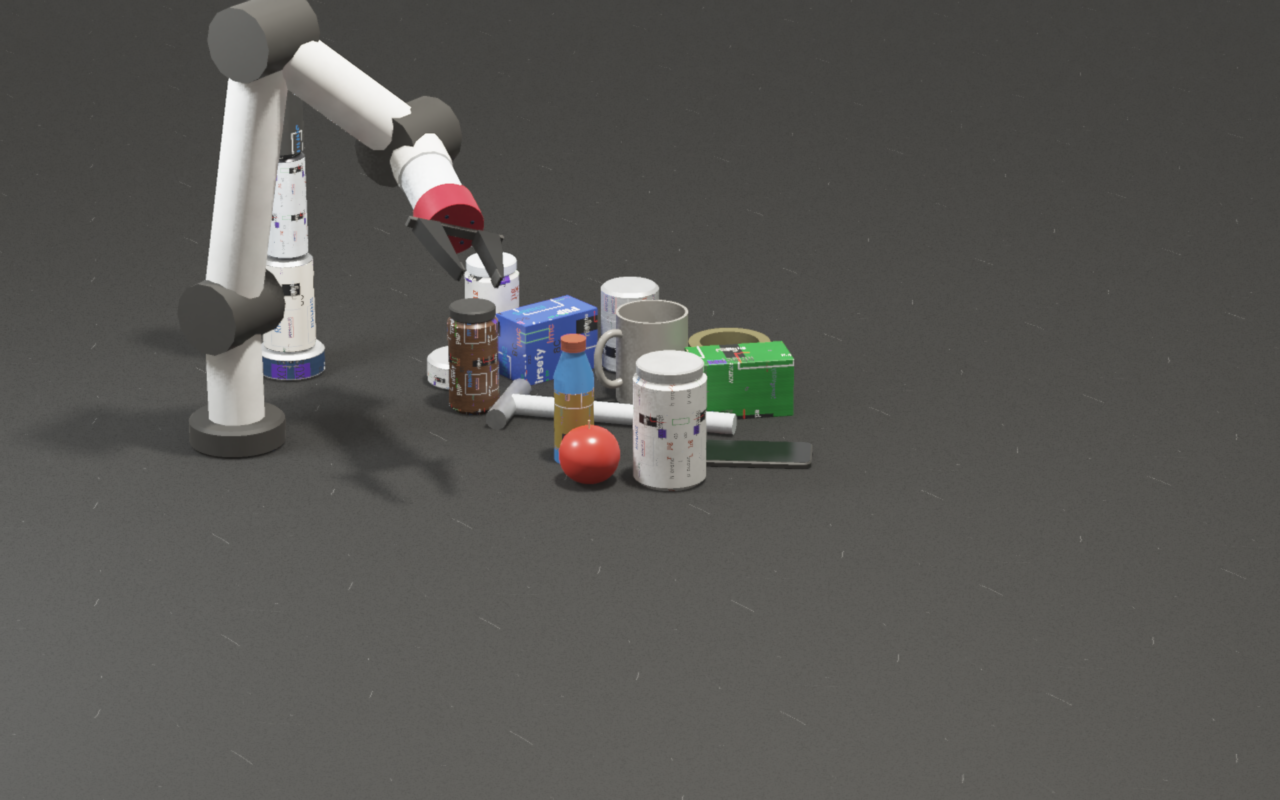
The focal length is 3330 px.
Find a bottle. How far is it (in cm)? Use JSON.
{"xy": [572, 389], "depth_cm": 393.0}
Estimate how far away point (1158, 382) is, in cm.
422.6
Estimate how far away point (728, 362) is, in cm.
408.0
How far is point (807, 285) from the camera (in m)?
4.58
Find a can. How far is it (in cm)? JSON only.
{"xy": [289, 211], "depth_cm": 416.5}
